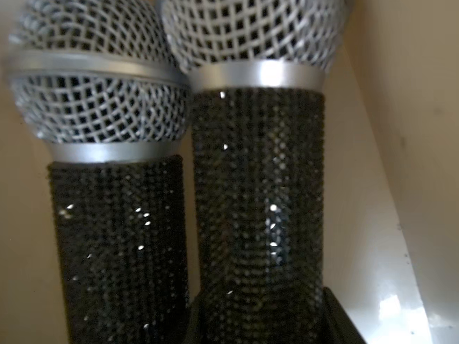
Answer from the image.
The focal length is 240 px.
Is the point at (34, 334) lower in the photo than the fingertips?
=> Yes.
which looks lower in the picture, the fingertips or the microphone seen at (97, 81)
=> The fingertips.
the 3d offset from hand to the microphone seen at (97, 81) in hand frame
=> Left: 0.05 m, up: 0.08 m, forward: 0.01 m.
